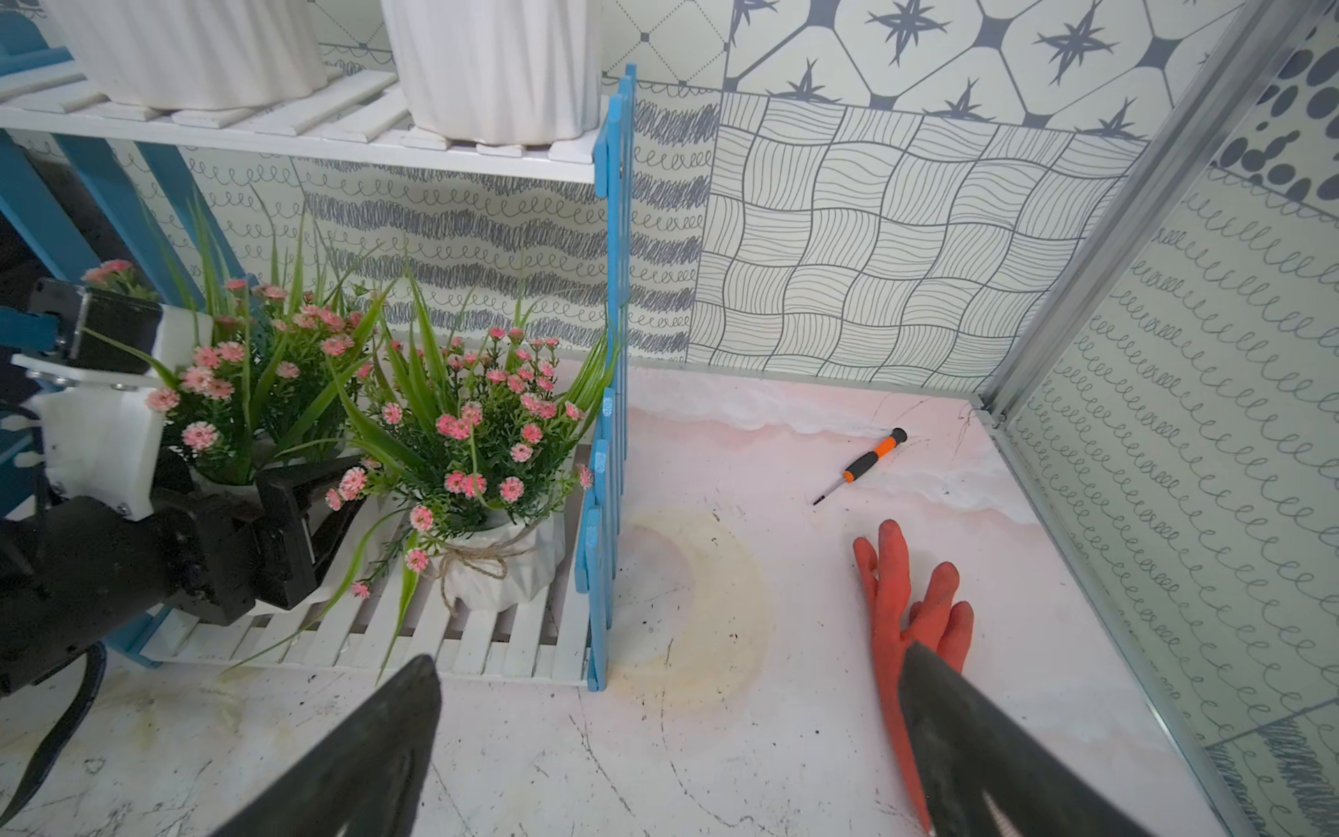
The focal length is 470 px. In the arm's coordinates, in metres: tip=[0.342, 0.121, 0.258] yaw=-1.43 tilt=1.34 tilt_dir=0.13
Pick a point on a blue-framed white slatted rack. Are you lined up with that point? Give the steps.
Blue-framed white slatted rack: pixel (465, 636)
Going straight down, the gripper lands: below the image
Error right in the image ~ -0.115 m
Error up in the image ~ 0.107 m
Image right, in the arm's axes = (cos(yaw), sin(yaw)) = (cos(-1.43), sin(-1.43)) = (0.140, -0.990)
Image up, in the arm's axes = (-sin(yaw), cos(yaw)) = (0.990, 0.140)
Move = error right * image right + error up * image up = -0.115 * (0.140, -0.990) + 0.107 * (0.990, 0.140) = (0.090, 0.129) m
New position = tip + move = (0.342, 0.121) + (0.090, 0.129) = (0.432, 0.250) m
Distance to move = sqrt(0.090**2 + 0.129**2) = 0.157 m
Lined up (within 0.02 m)? 0.157 >= 0.02, so no
